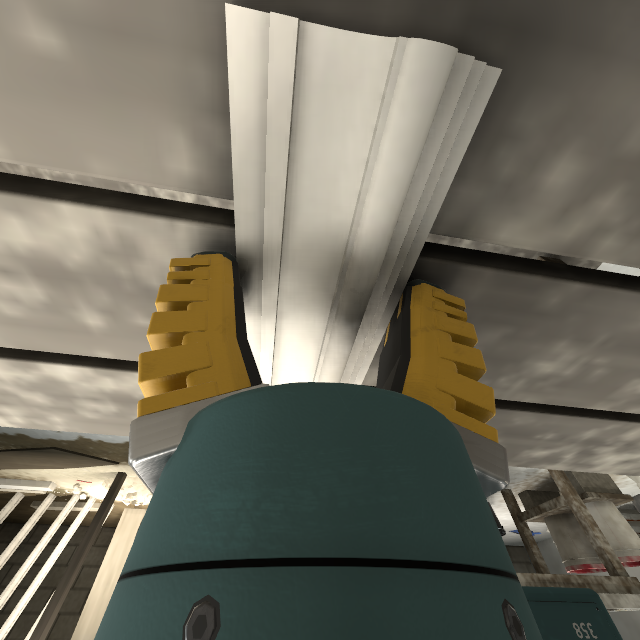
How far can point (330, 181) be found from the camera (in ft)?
0.287

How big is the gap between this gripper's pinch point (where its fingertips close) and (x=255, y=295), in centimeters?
3.0

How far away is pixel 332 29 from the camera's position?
66 millimetres

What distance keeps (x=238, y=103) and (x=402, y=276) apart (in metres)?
0.082

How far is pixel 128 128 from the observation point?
0.285ft

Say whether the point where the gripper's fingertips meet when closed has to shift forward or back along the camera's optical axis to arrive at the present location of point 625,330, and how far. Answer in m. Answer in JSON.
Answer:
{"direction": "forward", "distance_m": 0.025}

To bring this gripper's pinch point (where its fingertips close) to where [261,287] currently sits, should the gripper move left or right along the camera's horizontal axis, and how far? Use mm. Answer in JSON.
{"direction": "left", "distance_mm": 26}

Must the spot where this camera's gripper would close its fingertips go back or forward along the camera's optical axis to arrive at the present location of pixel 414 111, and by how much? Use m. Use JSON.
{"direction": "back", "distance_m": 0.052}

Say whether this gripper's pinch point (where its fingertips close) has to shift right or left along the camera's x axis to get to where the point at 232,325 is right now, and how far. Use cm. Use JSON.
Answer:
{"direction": "left", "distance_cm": 2.6}

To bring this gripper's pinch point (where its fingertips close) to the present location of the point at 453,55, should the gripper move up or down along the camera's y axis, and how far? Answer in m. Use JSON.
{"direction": "up", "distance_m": 0.054}

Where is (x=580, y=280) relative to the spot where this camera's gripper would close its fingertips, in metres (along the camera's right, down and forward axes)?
(0.122, -0.013, 0.007)

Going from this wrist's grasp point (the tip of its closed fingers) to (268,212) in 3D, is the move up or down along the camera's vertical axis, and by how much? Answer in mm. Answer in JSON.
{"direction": "up", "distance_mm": 32}

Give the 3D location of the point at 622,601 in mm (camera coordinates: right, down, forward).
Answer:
(1710, 1591, 1514)

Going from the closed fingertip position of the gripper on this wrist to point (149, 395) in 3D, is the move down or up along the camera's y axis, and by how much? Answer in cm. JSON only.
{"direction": "down", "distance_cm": 2.4}

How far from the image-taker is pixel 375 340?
139 mm

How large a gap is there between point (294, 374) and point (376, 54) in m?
0.135

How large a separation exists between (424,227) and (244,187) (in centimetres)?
6.6

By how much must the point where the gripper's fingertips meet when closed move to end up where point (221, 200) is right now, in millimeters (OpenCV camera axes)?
(-185, -219, 385)

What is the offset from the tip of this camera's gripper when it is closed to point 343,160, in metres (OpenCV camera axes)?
(0.008, -0.043, -0.036)

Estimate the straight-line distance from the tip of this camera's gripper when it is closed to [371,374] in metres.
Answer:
0.074
